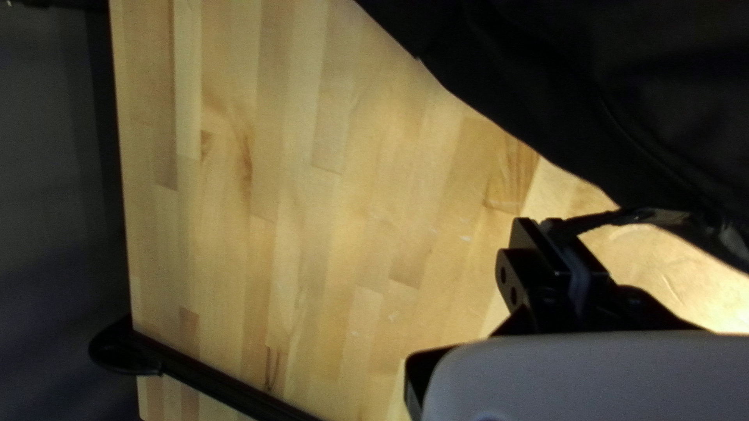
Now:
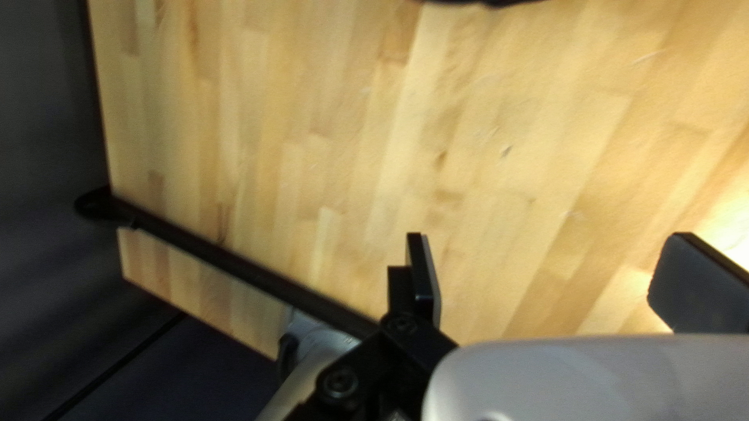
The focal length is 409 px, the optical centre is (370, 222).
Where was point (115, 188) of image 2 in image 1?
[137, 324]
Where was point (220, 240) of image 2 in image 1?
[268, 386]
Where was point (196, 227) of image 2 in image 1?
[236, 371]
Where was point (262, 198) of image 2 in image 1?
[323, 345]
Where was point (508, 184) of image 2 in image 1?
hidden
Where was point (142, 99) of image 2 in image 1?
[177, 234]
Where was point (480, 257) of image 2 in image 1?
out of view
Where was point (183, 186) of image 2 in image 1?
[223, 326]
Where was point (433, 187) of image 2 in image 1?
hidden
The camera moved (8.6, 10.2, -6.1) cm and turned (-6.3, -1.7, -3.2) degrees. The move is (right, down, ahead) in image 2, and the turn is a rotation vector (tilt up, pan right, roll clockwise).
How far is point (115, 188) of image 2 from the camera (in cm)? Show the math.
Same point in image 1: (137, 324)
Lens distortion: small
Without the rotation = (137, 324) rotated by (6.3, 1.7, 3.2) degrees = (153, 264)
Shift in y = 264 − 188 = 76 px
Pixels from centre = 264 − 222 = 42 px
Depth = (focal length × move down − pixels from centre × move ahead) ÷ shift = (409 × 10.2 − 42 × (-6.1)) ÷ 76 = (4171.8 − (-256.2)) ÷ 76 = 4428 ÷ 76 = 58.3 cm
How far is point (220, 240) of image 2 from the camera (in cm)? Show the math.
Same point in image 1: (268, 386)
Lens distortion: small
Without the rotation = (268, 386) rotated by (6.3, 1.7, 3.2) degrees = (277, 330)
Shift in y = 330 − 240 = 90 px
Pixels from centre = 330 − 222 = 108 px
Depth = (focal length × move down − pixels from centre × move ahead) ÷ shift = (409 × 10.2 − 108 × (-6.1)) ÷ 90 = (4171.8 − (-658.8)) ÷ 90 = 4830.6 ÷ 90 = 53.7 cm
